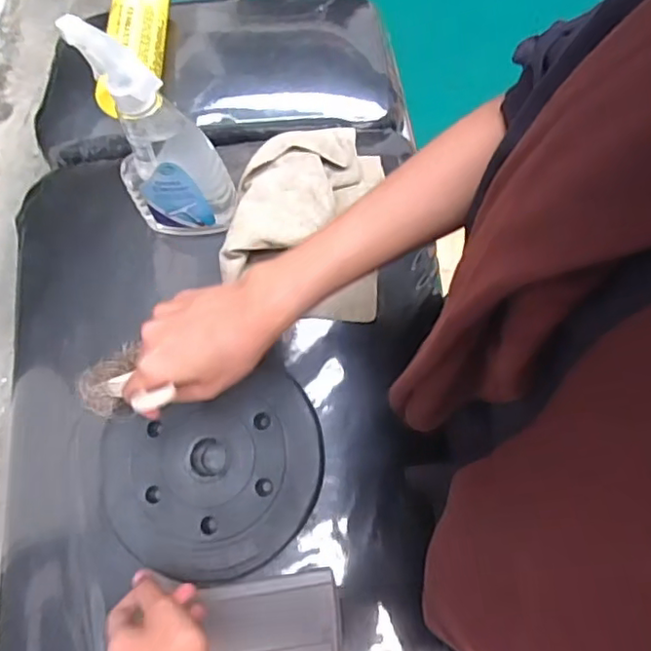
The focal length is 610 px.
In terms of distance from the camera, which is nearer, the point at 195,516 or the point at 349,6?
the point at 195,516

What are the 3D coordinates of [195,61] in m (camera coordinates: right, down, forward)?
(-0.165, -0.334, 0.738)

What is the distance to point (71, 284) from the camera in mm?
634

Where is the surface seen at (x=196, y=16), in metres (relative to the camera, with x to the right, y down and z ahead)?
(-0.177, -0.426, 0.796)

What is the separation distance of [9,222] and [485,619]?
133.9cm

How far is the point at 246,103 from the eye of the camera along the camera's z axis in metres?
0.760

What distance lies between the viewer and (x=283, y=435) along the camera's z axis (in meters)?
0.528

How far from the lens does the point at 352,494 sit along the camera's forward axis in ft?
1.819

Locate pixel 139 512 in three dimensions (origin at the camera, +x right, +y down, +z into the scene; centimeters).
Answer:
(-15.6, 15.3, 52.3)

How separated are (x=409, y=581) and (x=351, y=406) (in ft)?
0.499

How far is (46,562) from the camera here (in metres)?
0.589

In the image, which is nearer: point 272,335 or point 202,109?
point 272,335

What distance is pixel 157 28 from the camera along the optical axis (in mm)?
675

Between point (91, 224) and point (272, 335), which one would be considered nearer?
point (272, 335)

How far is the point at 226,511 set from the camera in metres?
0.517

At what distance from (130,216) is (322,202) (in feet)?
0.739

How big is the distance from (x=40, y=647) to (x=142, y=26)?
2.070 ft

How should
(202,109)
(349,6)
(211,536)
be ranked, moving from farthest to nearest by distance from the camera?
1. (349,6)
2. (202,109)
3. (211,536)

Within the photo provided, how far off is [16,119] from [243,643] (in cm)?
126.0

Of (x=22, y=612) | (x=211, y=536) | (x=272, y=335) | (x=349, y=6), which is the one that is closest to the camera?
(x=272, y=335)

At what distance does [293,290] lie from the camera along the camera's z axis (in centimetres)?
37.1

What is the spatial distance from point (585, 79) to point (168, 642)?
37.6 centimetres

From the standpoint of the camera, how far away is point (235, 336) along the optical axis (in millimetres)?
379
